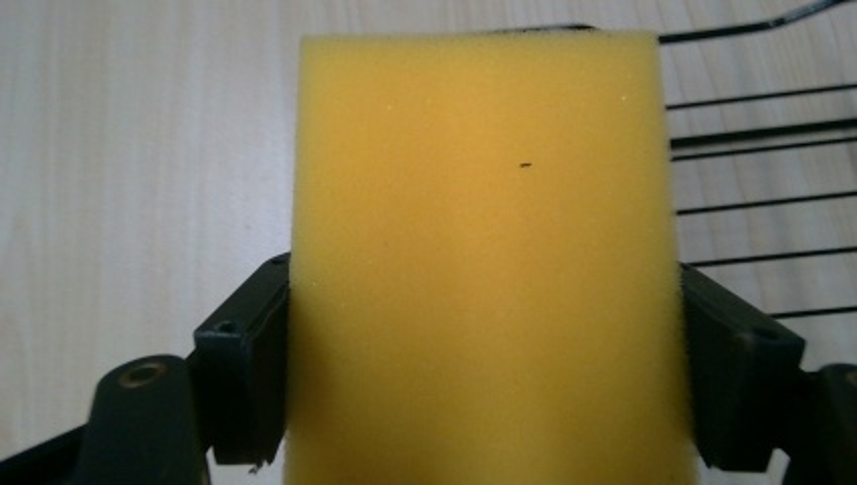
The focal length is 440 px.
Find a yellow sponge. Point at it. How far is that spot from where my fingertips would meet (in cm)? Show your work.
Where the fingertips would meet: pixel (462, 267), depth ≈ 11.2 cm
Yellow sponge: pixel (486, 358), depth ≈ 7.6 cm
Ahead = object depth - fingertip depth = 7.6 - 11.2 = -3.6 cm
Right of the fingertips ≈ 0.1 cm
Down from the fingertips ≈ 1.3 cm
Straight-line distance = √(ahead² + right² + down²) = √((-3.6)² + 0.1² + 1.3²) = 3.8 cm
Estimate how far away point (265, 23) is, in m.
0.205
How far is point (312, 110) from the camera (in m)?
0.078
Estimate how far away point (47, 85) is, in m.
0.205
